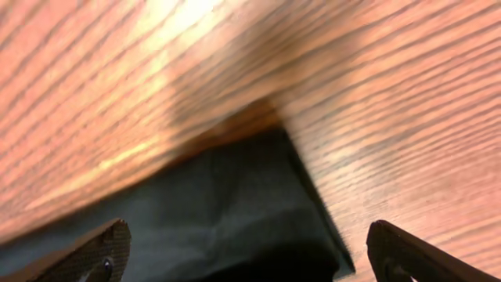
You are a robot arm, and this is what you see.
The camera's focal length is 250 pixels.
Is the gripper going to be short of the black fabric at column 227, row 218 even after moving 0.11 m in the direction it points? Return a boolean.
false
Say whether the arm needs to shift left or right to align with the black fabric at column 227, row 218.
left
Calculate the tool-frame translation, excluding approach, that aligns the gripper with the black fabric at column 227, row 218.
left by 0.015 m; down by 0.056 m
